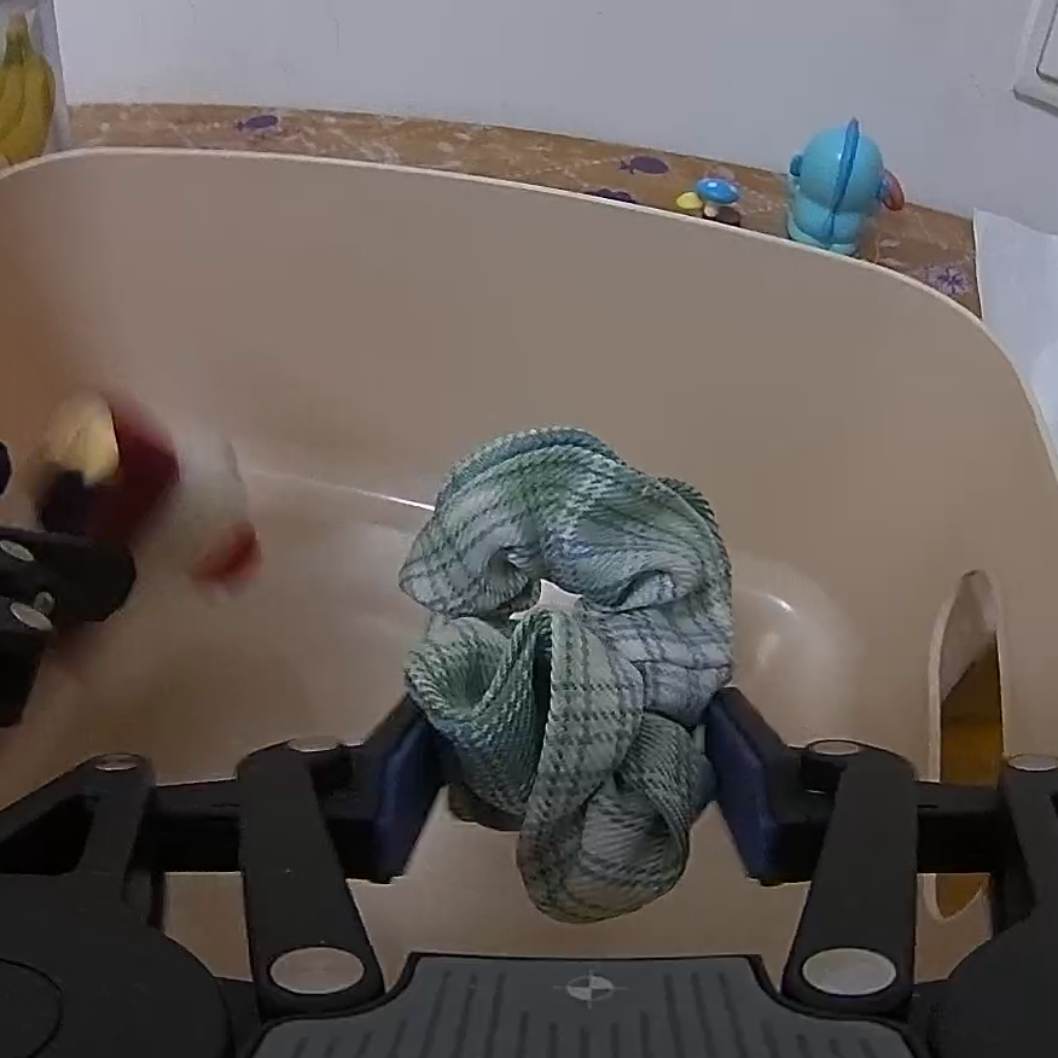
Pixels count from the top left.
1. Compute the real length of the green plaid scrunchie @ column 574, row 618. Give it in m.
0.073
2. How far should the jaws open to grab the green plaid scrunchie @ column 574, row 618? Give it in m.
0.047
